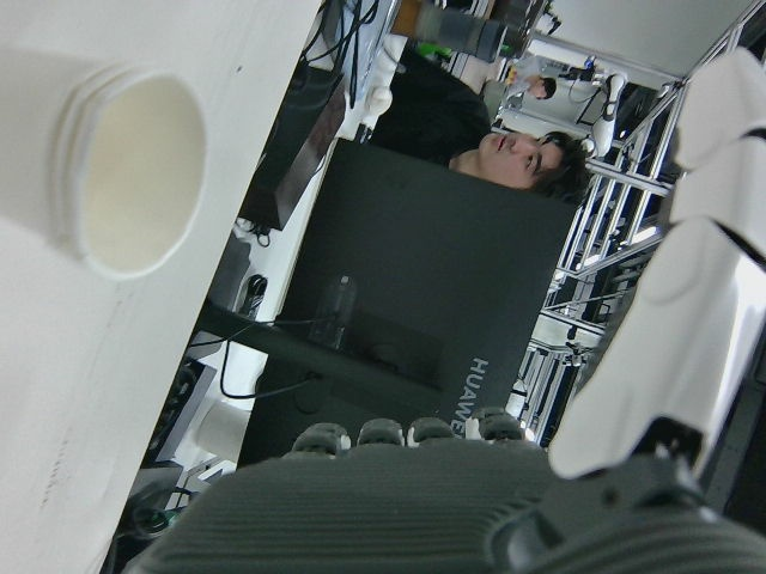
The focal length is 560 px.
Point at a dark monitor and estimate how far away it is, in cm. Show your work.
Position in the image: (448, 254)
Endpoints: (286, 298), (519, 369)
Size in pixels = √((519 − 286)² + (369 − 298)²) = 244 px
True size ≈ 31.2 cm
Depth = focal length × true size ÷ size in pixels = 560 × 31.2 ÷ 244 = 71.6 cm
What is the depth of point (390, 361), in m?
0.708
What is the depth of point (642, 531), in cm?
7.1
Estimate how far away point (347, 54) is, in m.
0.813
